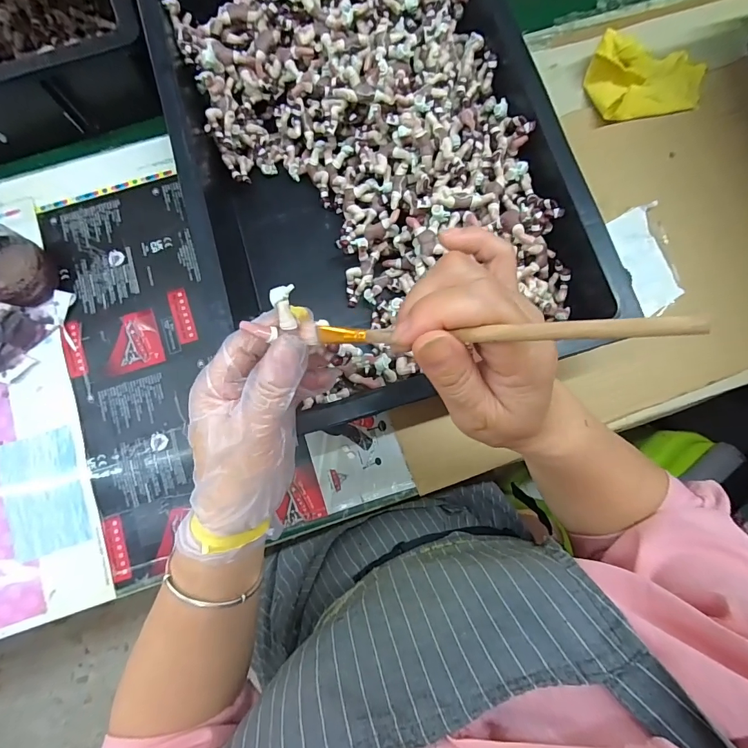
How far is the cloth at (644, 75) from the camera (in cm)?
42.2
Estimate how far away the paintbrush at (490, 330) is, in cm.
16.3
